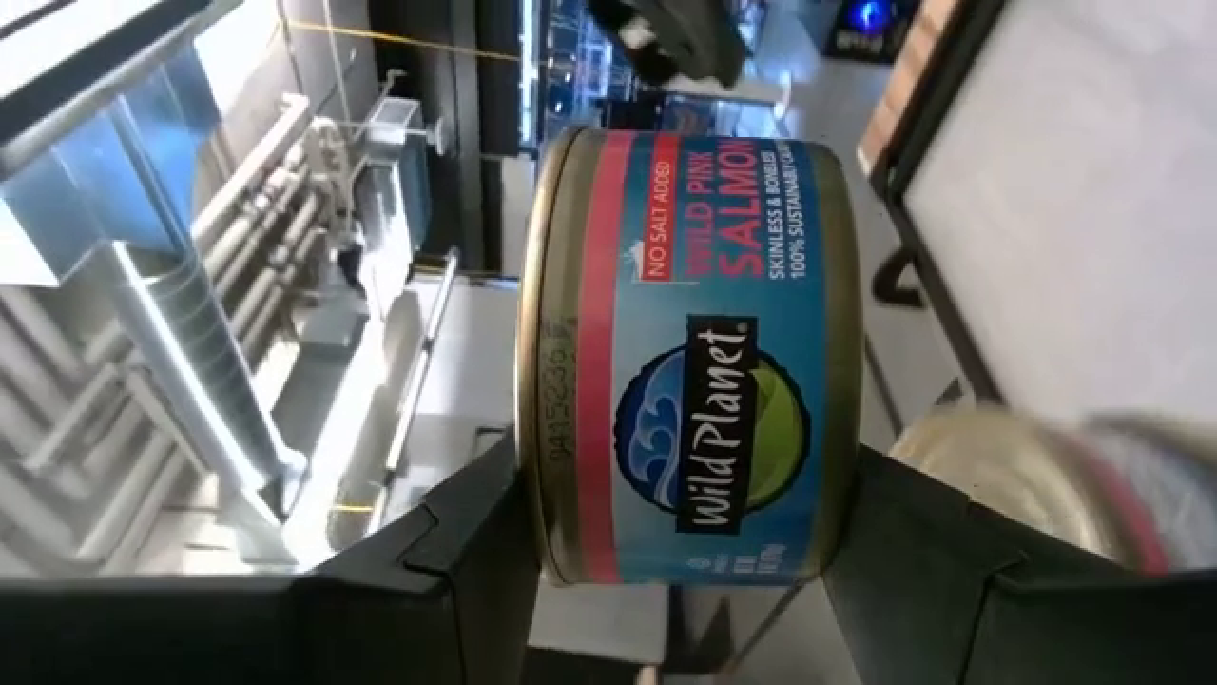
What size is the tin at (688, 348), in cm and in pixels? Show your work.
Real size ≈ 6.7 cm
Edge pixels: (681, 583), (696, 138)
Size in the image = √((696 - 681)² + (583 - 138)²) = 445 px
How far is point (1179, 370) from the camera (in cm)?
45.3
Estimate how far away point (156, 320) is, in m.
2.096
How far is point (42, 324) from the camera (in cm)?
203.3
